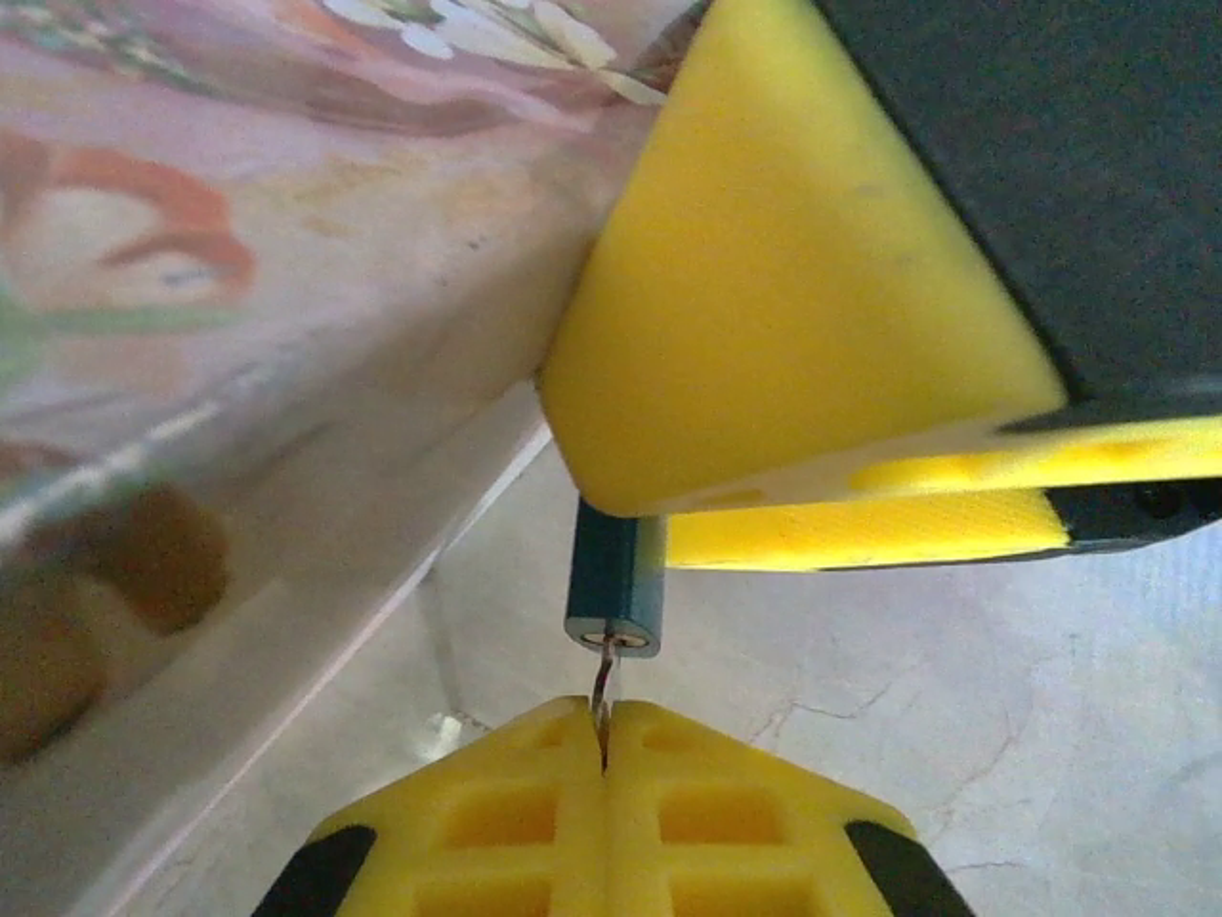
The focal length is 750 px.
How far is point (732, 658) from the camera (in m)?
0.151
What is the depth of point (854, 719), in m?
0.155
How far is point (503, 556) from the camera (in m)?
0.142
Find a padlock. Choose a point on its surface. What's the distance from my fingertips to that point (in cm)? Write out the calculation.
Where the fingertips would meet: pixel (606, 744), depth ≈ 9.3 cm
Padlock: pixel (615, 583), depth ≈ 8.8 cm
Ahead = object depth - fingertip depth = 8.8 - 9.3 = -0.5 cm
Right of the fingertips ≈ 0.1 cm
Down from the fingertips ≈ -2.1 cm
Straight-line distance = sqrt(ahead^2 + right^2 + down^2) = sqrt((-0.5)^2 + 0.1^2 + (-2.1)^2) = 2.2 cm
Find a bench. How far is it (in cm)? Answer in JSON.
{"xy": [993, 707], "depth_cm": 17.7}
